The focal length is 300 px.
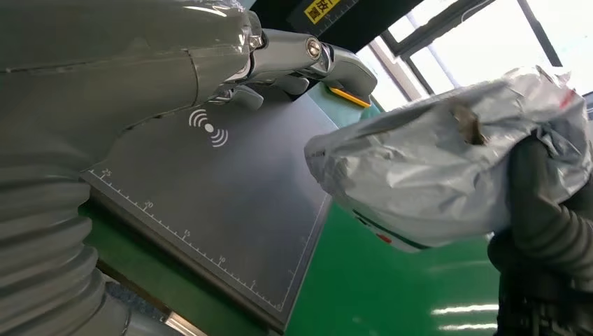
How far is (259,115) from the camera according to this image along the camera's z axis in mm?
442

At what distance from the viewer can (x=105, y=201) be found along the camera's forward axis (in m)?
0.267
